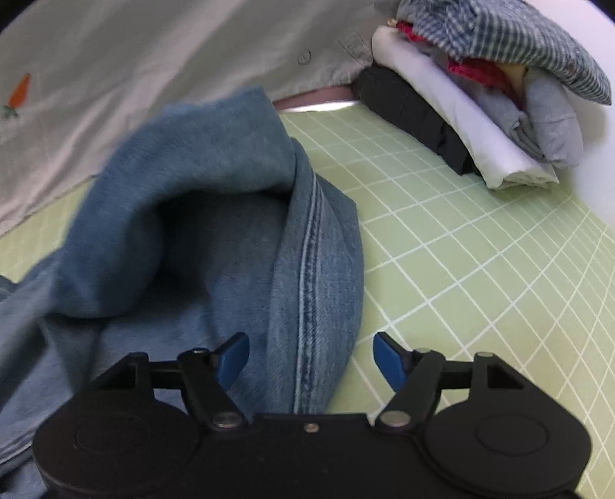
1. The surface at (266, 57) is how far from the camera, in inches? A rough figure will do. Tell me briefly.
13 inches, roughly.
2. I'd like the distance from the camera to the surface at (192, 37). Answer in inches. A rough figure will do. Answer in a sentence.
It's 10 inches away.
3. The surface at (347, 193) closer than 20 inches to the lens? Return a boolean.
true
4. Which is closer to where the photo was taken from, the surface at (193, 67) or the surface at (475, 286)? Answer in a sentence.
It looks like the surface at (475, 286) is nearer.
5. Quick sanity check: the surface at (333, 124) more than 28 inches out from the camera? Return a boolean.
false
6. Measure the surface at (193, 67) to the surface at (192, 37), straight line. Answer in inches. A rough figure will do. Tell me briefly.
About 2 inches apart.
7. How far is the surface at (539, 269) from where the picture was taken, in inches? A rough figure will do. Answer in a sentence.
Its depth is about 9 inches.
